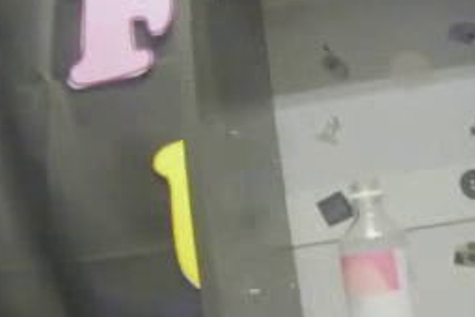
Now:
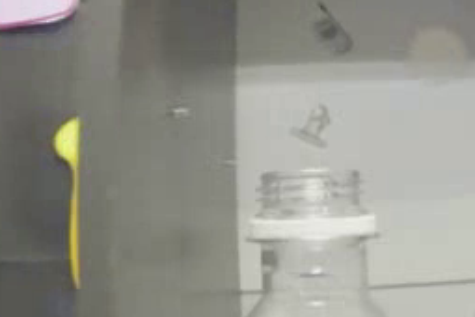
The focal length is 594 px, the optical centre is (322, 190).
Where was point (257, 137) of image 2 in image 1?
[292, 143]
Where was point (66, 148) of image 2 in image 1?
[165, 167]
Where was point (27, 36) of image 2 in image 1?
[120, 88]
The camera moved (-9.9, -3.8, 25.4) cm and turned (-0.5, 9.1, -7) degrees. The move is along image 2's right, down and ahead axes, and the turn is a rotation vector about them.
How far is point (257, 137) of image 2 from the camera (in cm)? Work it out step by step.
Match in image 1: (292, 143)
Lens distortion: too large to triangulate
Depth ≈ 54.2 cm
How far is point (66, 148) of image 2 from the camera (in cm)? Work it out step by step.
Match in image 1: (165, 167)
Lens distortion: too large to triangulate
Depth ≈ 75.6 cm
